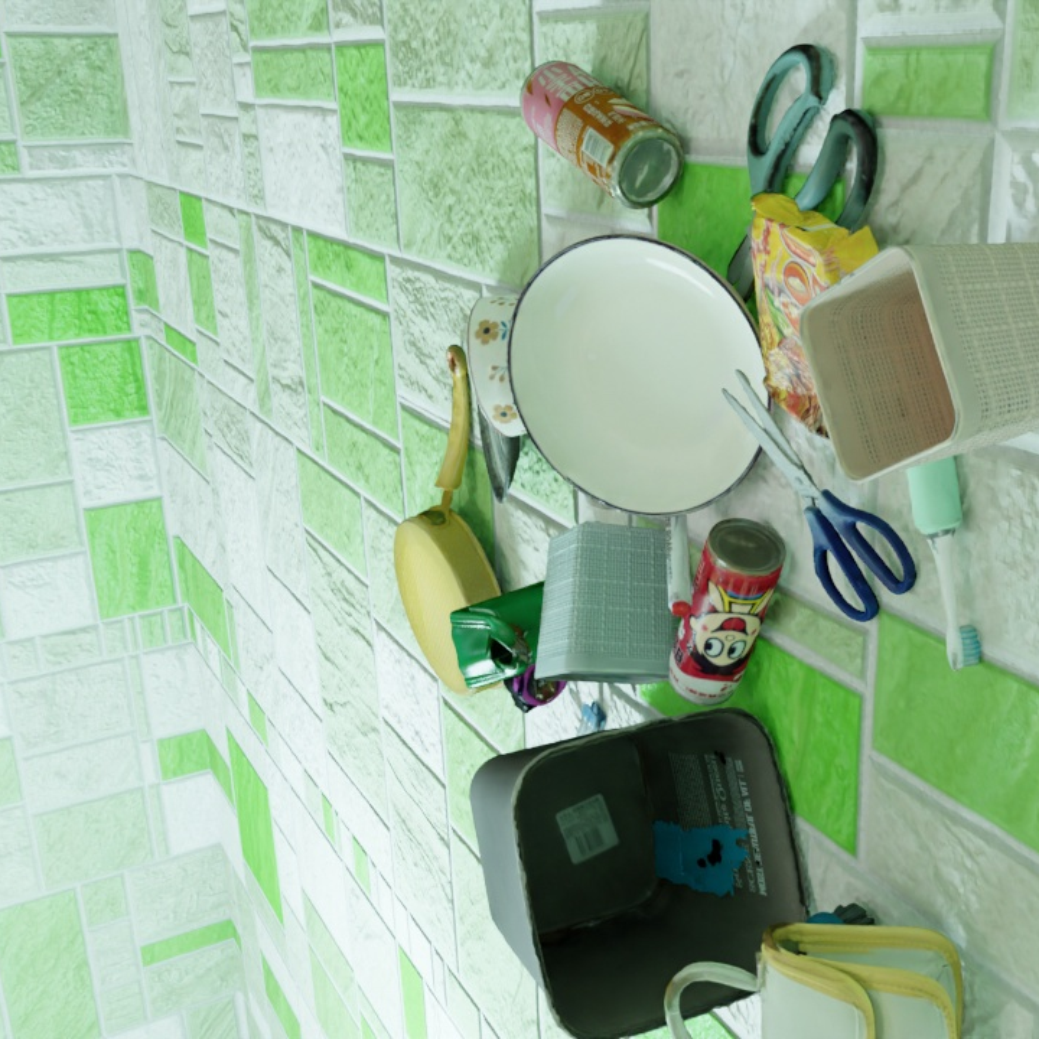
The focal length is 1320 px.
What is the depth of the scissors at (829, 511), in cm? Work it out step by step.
Edge pixels: (735, 371), (906, 592)
Actual size parallel to the image plane ≈ 16.9 cm
Size in pixels = √((906 − 735)² + (592 − 371)²) = 279 px
Distance = focal length × actual size / size in pixels = 1320 × 16.9 / 279 = 80.0 cm
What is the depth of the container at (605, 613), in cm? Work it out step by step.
Edge pixels: (605, 522), (605, 682)
Actual size parallel to the image plane ≈ 11.9 cm
Size in pixels = 682 − 522 = 160 px
Distance = focal length × actual size / size in pixels = 1320 × 11.9 / 160 = 98.2 cm
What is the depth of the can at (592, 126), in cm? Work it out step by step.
Edge pixels: (524, 82), (674, 187)
Actual size parallel to the image plane ≈ 12.7 cm
Size in pixels = √((674 − 524)² + (187 − 82)²) = 183 px
Distance = focal length × actual size / size in pixels = 1320 × 12.7 / 183 = 91.6 cm
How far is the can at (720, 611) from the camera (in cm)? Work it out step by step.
Edge pixels: (754, 519), (697, 704)
Actual size parallel to the image plane ≈ 13.1 cm
Size in pixels = √((754 − 697)² + (704 − 519)²) = 194 px
Distance = focal length × actual size / size in pixels = 1320 × 13.1 / 194 = 89.1 cm
